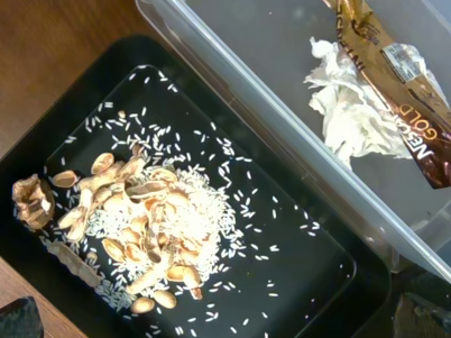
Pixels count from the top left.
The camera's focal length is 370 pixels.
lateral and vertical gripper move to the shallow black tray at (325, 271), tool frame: 0.087 m to the right / 0.124 m down
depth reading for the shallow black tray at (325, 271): 0.302 m
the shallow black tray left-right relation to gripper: right
